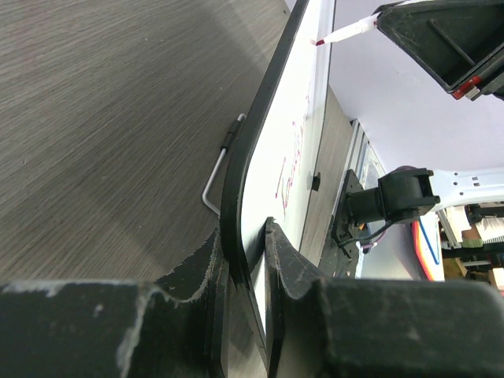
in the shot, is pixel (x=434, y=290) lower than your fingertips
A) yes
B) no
A) yes

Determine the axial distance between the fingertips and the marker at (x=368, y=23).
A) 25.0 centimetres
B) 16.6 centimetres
B) 16.6 centimetres

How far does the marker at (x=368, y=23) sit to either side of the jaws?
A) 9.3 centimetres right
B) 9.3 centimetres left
A) 9.3 centimetres right

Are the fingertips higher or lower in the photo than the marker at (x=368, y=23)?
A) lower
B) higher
A) lower

